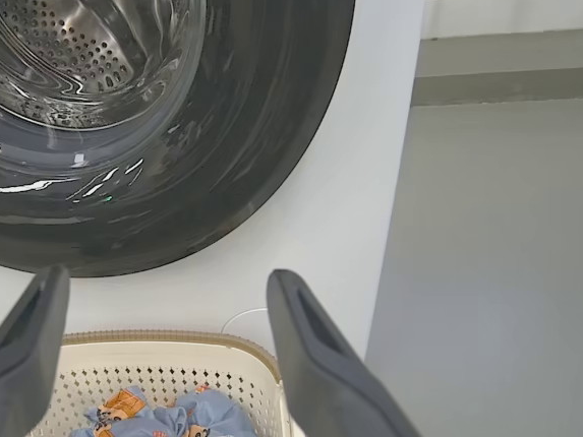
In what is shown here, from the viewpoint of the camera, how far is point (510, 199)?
0.91 metres

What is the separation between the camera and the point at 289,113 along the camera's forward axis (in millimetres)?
353

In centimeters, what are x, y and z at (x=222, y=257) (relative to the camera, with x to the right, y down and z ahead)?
(-6.6, 3.8, 48.5)

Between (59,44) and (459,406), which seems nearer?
(59,44)

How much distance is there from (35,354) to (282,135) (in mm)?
301

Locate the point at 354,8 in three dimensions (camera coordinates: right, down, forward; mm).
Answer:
(40, -140, 357)

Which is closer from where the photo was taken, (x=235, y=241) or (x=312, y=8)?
(x=312, y=8)

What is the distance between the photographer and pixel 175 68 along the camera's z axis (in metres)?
0.38

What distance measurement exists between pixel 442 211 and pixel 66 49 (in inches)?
25.39

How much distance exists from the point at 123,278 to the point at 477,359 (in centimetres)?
41.1

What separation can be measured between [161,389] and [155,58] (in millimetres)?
335

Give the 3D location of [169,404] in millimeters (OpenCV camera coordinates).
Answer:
(-128, 199, 530)

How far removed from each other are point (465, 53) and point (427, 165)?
391mm

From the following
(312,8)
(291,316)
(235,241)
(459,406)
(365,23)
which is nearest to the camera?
(291,316)

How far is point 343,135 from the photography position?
415 millimetres

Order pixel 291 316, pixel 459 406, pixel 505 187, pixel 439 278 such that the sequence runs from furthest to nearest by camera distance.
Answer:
pixel 505 187 > pixel 439 278 > pixel 459 406 > pixel 291 316

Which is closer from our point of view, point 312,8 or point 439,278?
point 312,8

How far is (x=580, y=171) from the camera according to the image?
0.97 m

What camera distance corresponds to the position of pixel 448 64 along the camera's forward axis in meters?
1.19

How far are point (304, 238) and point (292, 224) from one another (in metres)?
0.02

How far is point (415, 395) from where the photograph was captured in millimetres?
605

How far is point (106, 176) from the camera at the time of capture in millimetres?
397

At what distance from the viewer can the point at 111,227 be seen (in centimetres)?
40.5
